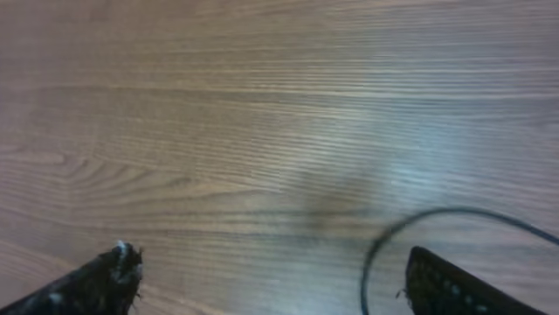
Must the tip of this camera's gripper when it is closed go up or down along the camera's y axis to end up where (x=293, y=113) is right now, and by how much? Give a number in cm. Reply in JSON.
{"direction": "up", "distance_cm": 7.5}

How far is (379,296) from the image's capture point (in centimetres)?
23.1

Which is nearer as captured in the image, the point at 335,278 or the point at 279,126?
the point at 335,278

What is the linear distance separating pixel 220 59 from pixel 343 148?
0.16m

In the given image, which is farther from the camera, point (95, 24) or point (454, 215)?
point (95, 24)

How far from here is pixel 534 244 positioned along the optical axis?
0.20 m

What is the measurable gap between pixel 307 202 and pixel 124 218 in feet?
0.68

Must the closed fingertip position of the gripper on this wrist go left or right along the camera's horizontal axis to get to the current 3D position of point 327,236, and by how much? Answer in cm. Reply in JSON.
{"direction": "right", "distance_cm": 4.4}

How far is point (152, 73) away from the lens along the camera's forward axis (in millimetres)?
323

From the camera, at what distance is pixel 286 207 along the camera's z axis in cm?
26.2

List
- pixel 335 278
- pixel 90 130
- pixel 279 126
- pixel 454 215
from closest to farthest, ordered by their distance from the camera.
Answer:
pixel 454 215
pixel 335 278
pixel 279 126
pixel 90 130

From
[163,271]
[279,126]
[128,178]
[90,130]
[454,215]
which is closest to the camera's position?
[454,215]

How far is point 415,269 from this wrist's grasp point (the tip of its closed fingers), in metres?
0.04

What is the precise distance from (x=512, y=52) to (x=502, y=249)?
15.2 centimetres

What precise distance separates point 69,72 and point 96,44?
0.05 meters

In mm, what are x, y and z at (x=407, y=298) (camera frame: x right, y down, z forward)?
(105, 114, 226)

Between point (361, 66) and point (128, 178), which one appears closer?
point (361, 66)

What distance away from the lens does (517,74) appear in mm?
218

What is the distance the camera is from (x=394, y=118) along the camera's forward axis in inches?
9.51

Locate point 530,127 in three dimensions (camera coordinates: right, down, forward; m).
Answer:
(0.192, -0.022, 0.212)

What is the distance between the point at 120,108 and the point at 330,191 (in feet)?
0.86

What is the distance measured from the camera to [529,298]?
203mm

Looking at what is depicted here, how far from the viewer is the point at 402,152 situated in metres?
0.24

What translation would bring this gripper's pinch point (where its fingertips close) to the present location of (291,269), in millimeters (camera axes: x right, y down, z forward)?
(13, 67, 160)

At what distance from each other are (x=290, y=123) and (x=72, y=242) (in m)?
0.30

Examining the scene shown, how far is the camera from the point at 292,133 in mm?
267

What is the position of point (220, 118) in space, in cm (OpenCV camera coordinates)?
(-5.8, -3.8, 29.1)
